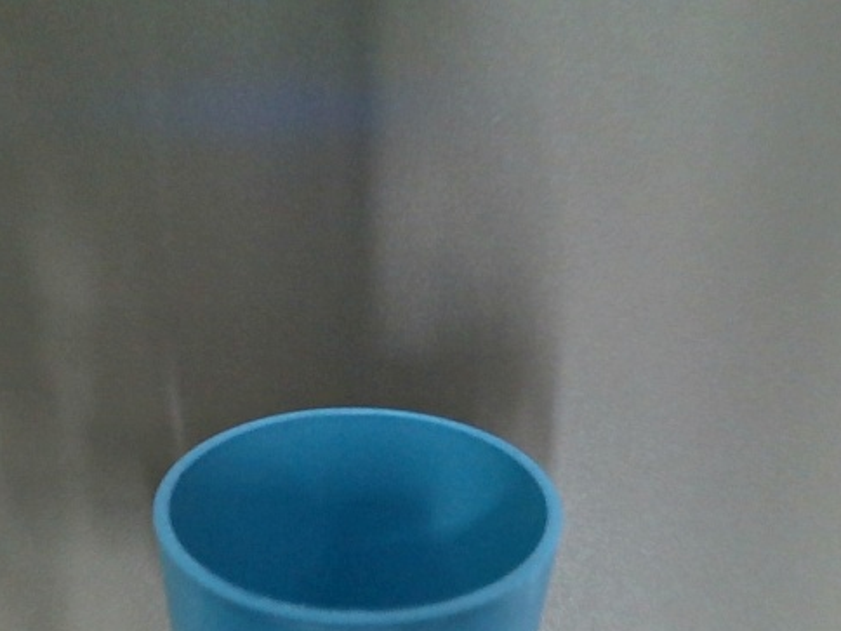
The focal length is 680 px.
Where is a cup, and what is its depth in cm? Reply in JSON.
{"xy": [358, 555], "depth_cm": 16.8}
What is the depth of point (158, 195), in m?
0.164
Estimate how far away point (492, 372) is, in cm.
17.8
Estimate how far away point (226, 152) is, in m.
0.163
